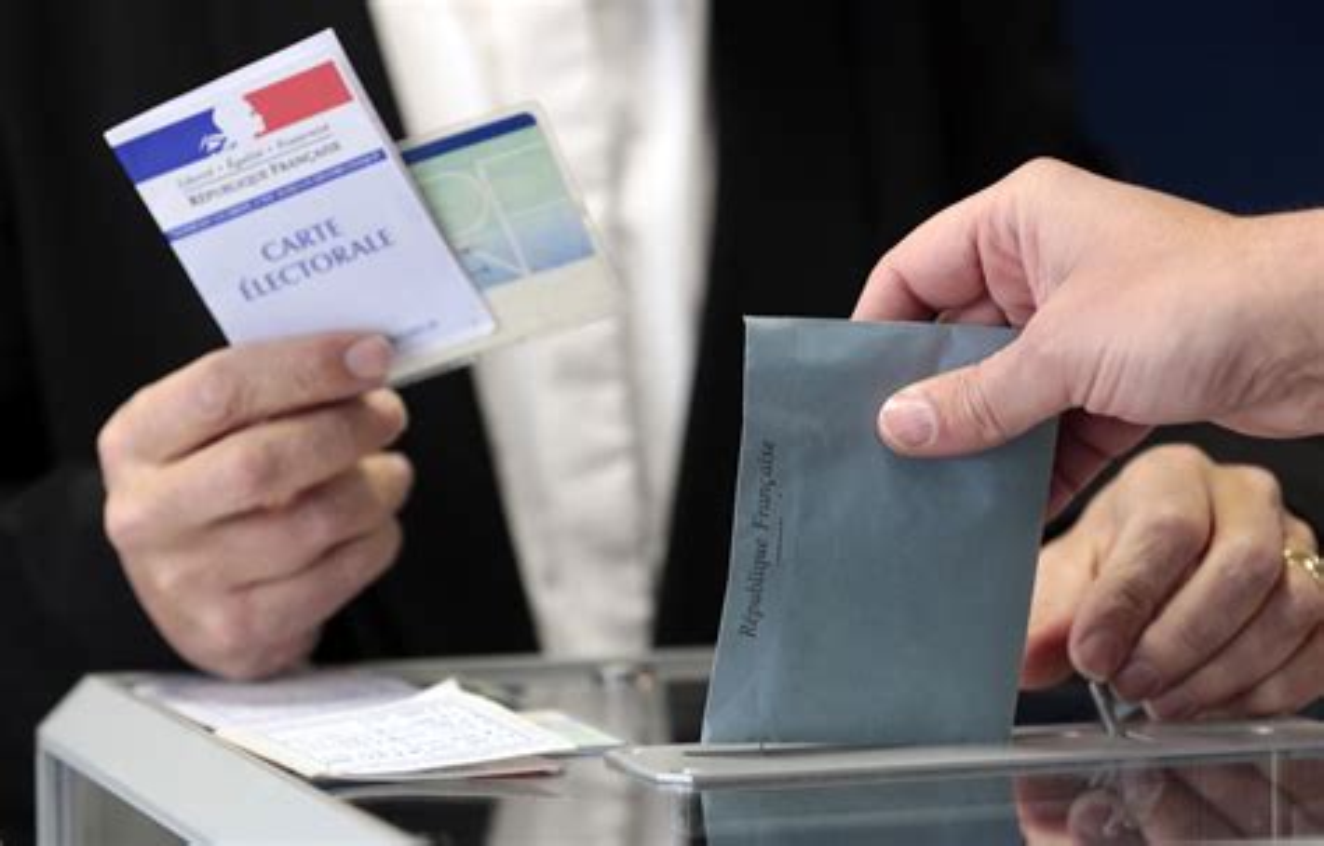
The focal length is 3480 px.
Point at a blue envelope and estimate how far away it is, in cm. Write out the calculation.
Location: (872, 548)
Opposite edges: (867, 325), (872, 744)
Apparent size = √((872 − 867)² + (744 − 325)²) = 419 px
True size ≈ 12.3 cm
Distance from the camera = focal length × true size / apparent size = 3480 × 12.3 / 419 = 102.2 cm
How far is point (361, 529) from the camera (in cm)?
131.1
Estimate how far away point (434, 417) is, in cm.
150.1
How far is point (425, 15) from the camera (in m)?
1.511
